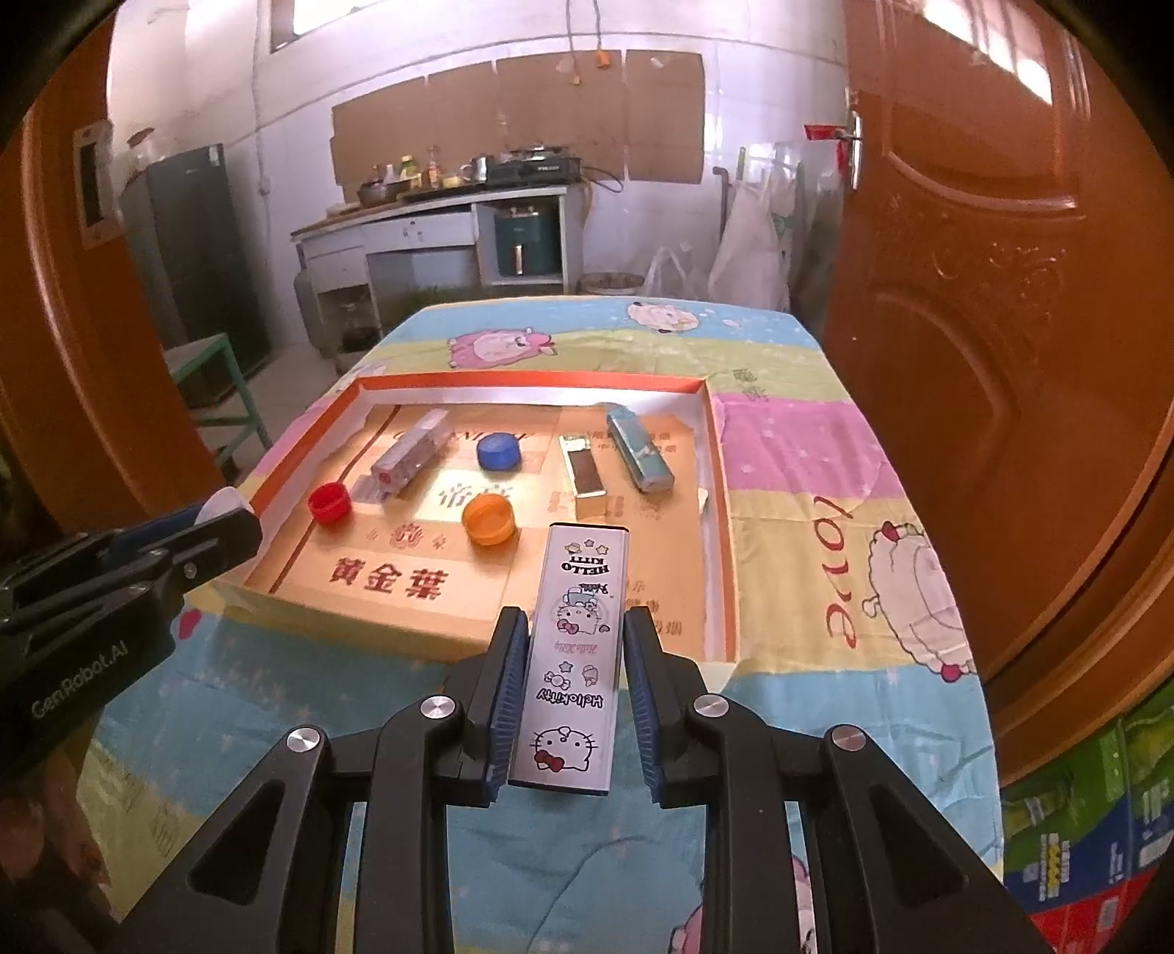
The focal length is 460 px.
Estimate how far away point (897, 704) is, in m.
0.167
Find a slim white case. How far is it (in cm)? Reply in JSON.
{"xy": [564, 746], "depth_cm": 10.0}
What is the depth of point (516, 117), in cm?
143.7
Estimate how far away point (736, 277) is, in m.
1.237
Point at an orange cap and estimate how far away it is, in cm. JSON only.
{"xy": [486, 518], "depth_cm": 25.3}
